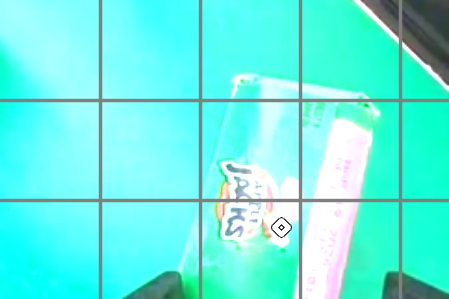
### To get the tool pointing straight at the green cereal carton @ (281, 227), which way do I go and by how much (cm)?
left 0.1 cm; up 1.4 cm

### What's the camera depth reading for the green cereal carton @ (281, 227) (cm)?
11.0 cm

